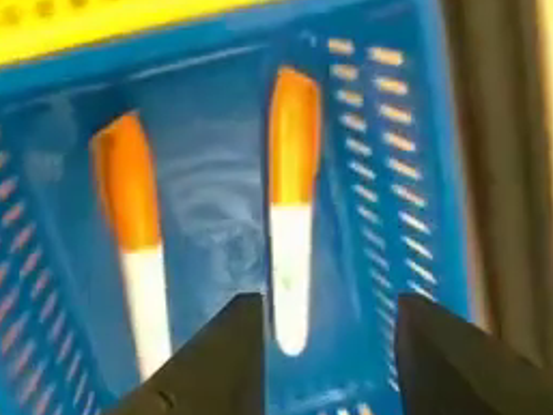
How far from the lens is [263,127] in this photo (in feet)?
0.65

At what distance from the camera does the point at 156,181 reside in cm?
19.6

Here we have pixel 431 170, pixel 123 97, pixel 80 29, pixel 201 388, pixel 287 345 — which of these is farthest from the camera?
pixel 287 345

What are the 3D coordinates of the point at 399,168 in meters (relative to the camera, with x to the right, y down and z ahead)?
(0.030, -0.010, 0.174)

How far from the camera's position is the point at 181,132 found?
0.636 feet

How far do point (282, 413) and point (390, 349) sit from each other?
4.2cm

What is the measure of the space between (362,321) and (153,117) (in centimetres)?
9.4

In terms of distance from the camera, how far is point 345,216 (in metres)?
0.21

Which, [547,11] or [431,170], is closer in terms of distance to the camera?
[431,170]

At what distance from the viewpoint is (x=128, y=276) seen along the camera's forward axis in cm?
19.6

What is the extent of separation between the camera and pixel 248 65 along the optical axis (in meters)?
0.19

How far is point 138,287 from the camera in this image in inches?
7.74

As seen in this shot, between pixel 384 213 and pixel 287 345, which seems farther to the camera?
pixel 287 345

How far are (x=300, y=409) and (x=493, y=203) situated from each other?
92 millimetres

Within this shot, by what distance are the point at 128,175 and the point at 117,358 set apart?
6.2cm

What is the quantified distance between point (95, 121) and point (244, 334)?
11.6 cm

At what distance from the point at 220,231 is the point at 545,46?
107 mm

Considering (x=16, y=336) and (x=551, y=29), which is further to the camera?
(x=551, y=29)

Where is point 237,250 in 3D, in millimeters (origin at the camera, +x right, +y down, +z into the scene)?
(-12, 13, 209)

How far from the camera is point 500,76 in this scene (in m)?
0.20

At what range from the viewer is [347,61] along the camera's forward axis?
0.18 metres

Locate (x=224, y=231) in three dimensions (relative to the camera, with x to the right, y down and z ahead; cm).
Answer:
(-1.5, 0.7, 20.6)

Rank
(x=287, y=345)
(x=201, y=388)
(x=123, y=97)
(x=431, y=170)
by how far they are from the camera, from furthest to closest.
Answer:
(x=287, y=345) > (x=123, y=97) > (x=431, y=170) > (x=201, y=388)
